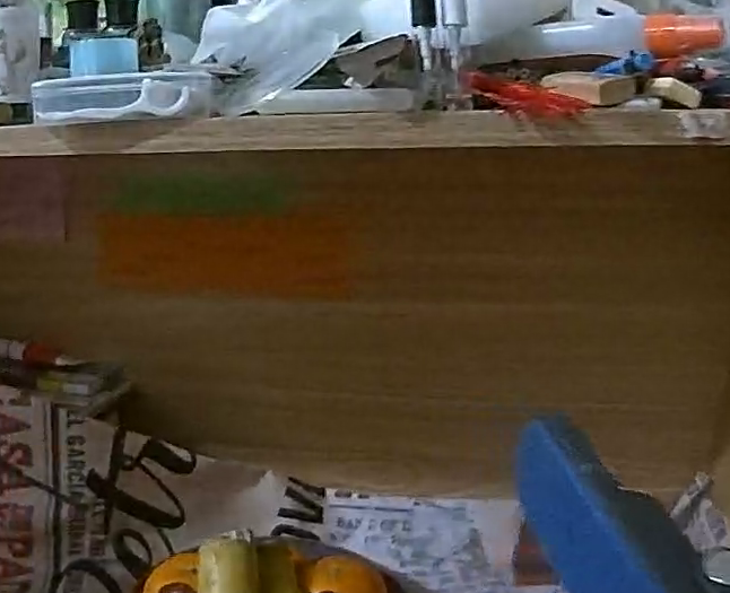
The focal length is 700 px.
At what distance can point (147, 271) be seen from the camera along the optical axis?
1.782 feet

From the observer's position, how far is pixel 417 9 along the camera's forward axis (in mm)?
281

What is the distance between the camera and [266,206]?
520mm

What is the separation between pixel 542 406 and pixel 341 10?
13.54 inches

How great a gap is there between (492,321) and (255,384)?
0.194 meters

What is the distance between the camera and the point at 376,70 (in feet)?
0.889

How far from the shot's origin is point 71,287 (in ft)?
1.814

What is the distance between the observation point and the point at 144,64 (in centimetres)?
32.7

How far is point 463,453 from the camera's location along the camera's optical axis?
556 mm

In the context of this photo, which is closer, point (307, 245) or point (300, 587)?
point (300, 587)

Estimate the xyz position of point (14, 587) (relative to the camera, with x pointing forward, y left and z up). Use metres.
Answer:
(0.439, 0.249, -0.224)

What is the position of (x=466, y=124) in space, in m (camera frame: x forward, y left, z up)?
(0.282, -0.043, 0.070)

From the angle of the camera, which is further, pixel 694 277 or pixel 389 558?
pixel 389 558

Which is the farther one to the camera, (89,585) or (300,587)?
(89,585)

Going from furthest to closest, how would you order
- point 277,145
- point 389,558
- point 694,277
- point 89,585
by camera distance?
point 389,558 → point 694,277 → point 89,585 → point 277,145

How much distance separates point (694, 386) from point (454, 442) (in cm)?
20.3

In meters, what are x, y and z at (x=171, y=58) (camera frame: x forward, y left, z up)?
(0.363, 0.106, 0.133)

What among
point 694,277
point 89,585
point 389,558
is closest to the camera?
point 89,585

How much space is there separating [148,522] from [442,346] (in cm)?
26.4

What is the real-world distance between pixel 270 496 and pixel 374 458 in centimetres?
9.0

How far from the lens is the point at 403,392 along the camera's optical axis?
0.548 m

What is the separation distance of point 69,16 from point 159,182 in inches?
6.77

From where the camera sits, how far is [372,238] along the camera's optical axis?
20.44 inches
